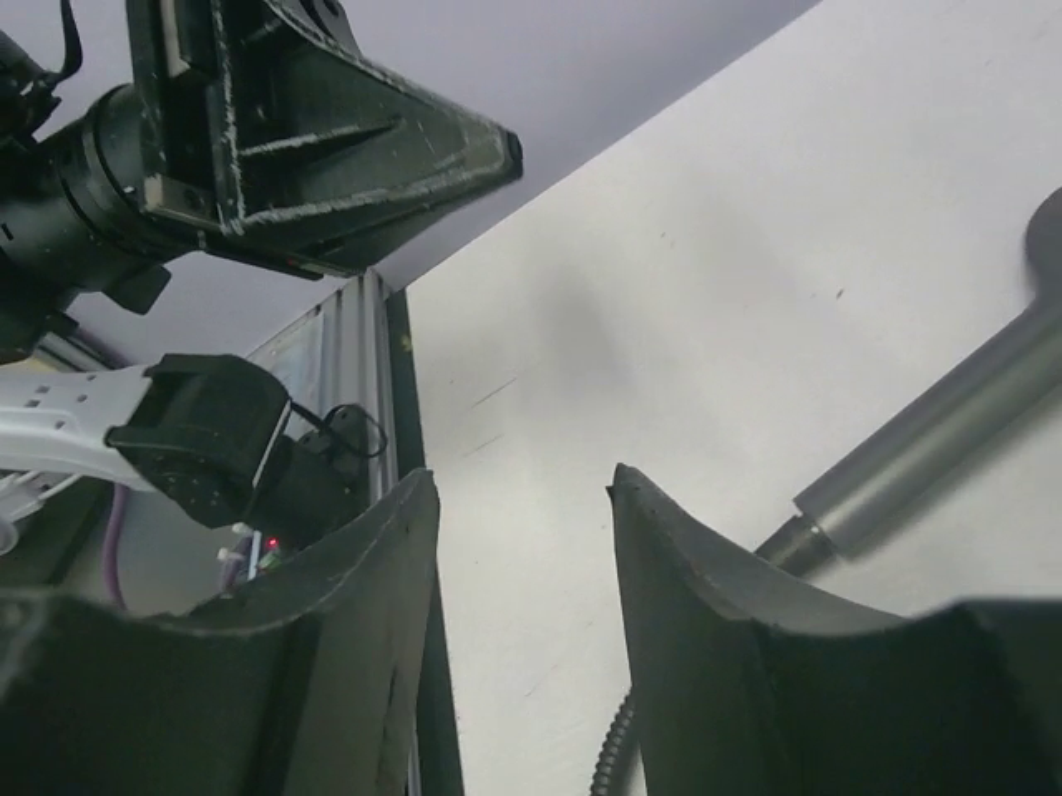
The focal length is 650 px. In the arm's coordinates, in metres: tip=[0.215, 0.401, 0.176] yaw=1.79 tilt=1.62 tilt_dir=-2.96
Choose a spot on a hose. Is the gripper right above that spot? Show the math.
Hose: at (621, 742)
Going straight down, the gripper lands at: (749, 680)
Error right in the image ≈ -0.054 m
Error up in the image ≈ -0.017 m
Image right, in the arm's axes = (cos(yaw), sin(yaw)) = (cos(1.79), sin(1.79)) = (-0.217, 0.976)
Image up, in the arm's axes = (-sin(yaw), cos(yaw)) = (-0.976, -0.217)
Move = error right · image right + error up · image up = -0.054 · (-0.217, 0.976) + (-0.017) · (-0.976, -0.217) = (0.028, -0.049) m
New position = tip + move = (0.215, 0.401) + (0.028, -0.049) = (0.243, 0.352) m
Distance to move = √(0.028² + (-0.049)²) = 0.056 m
Lined up (within 0.02 m)? 0.056 ≥ 0.02, so no
